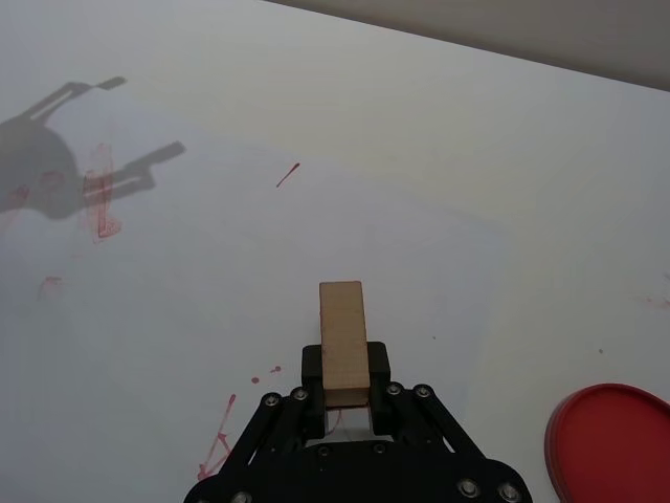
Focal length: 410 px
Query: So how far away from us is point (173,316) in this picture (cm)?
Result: 20.3
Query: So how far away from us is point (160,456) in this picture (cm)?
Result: 17.6
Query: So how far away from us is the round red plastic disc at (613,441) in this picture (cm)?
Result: 17.0
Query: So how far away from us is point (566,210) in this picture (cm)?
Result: 23.8
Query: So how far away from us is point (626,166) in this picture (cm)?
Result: 25.6
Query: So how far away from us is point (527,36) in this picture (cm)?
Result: 33.0
